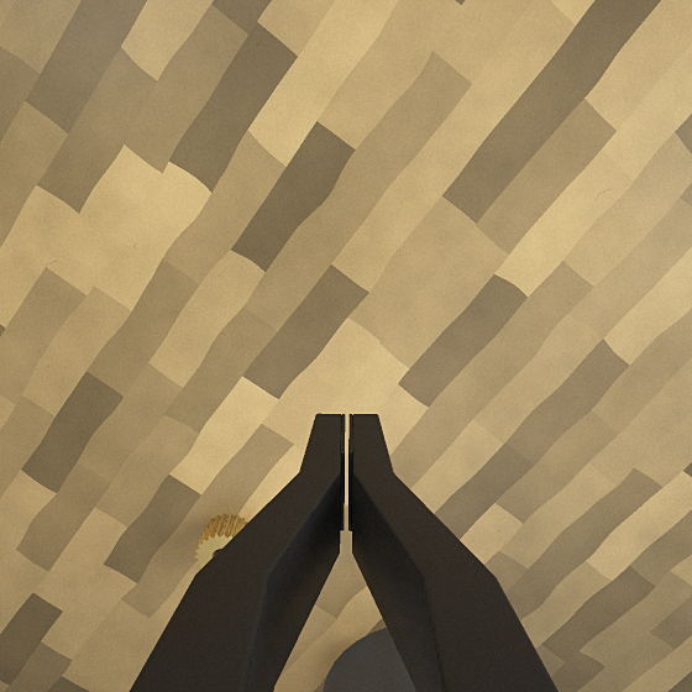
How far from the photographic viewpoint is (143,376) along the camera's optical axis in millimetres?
238

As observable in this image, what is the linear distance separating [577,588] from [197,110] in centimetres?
27.5

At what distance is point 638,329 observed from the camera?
0.231 metres

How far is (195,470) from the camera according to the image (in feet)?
0.826

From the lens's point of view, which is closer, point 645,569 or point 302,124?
point 302,124

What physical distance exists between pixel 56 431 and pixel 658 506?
277 millimetres

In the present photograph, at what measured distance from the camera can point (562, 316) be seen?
0.229 metres

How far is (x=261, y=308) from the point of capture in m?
0.229

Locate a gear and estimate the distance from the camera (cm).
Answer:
[218,536], 24.3 cm

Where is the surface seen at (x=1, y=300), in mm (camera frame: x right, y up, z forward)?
(-144, 19, 229)

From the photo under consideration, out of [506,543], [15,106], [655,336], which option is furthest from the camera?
[506,543]

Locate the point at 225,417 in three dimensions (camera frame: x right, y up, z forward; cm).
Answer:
(-5.3, -3.2, 24.4)

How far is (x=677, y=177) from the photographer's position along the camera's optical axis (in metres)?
0.213

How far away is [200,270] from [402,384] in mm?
98

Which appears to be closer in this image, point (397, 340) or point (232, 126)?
point (232, 126)

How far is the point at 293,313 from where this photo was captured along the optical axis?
0.230 meters

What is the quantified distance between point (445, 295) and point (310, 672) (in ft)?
0.682

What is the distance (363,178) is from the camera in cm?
21.4
